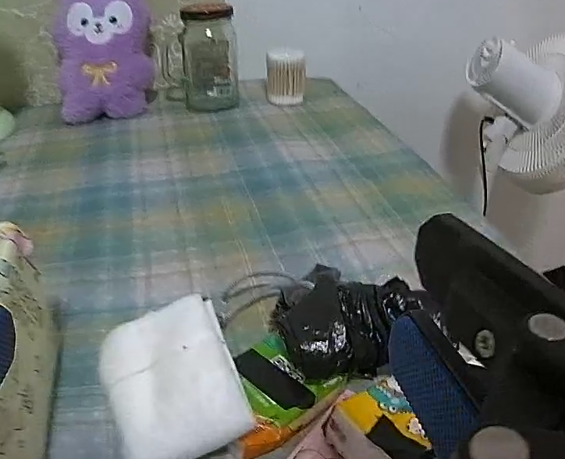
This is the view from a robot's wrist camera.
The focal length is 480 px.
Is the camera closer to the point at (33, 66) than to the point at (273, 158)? no
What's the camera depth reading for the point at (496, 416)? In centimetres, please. 5.8 centimeters
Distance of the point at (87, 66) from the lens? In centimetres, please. 57.1 centimeters
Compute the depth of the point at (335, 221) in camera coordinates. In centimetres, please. 42.2 centimeters
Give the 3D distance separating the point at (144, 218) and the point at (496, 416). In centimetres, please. 39.4 centimeters
